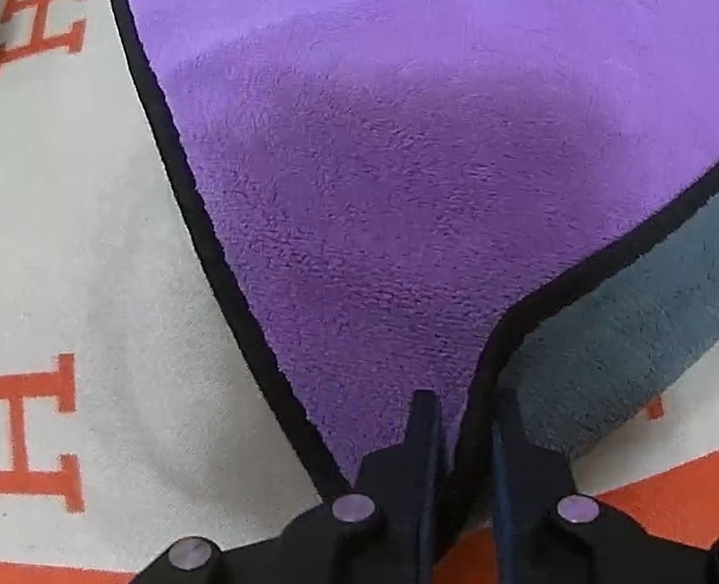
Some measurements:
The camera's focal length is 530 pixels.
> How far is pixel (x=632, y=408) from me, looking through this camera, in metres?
Roughly 0.130 m
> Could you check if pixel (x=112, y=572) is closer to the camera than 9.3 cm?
No
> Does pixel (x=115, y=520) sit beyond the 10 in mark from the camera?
No
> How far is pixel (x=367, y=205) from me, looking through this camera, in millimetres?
Roughly 146 mm
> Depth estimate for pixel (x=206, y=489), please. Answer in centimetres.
Roughly 13.3 cm
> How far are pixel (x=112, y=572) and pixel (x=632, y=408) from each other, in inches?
Roughly 6.2 in
